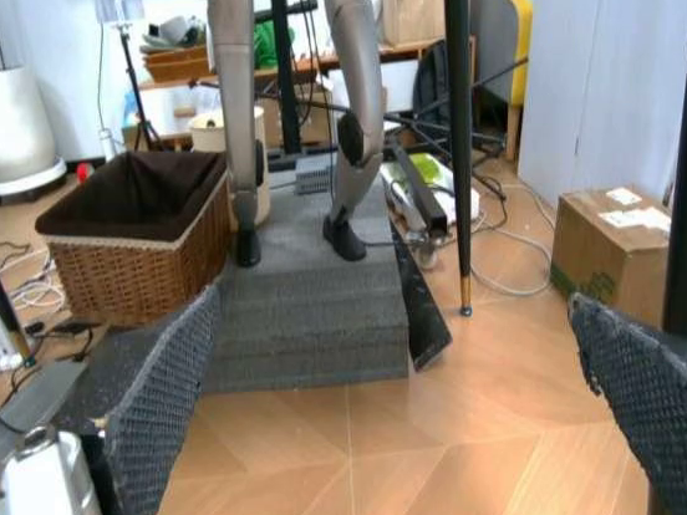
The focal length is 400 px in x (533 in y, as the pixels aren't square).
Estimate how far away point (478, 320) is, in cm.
113.3
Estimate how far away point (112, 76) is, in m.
2.41
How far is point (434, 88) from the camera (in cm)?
227.3
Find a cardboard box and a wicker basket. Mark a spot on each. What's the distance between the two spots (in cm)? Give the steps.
Cardboard box: pixel (611, 233), depth ≈ 96.7 cm
Wicker basket: pixel (120, 280), depth ≈ 95.5 cm
Gap across the image ≈ 119.3 cm
Depth gap = 96.7 - 95.5 = 1.2 cm
Straight-line distance = √(gap across the image² + depth gap²) = √(119.3² + 1.2²) = 119.3 cm
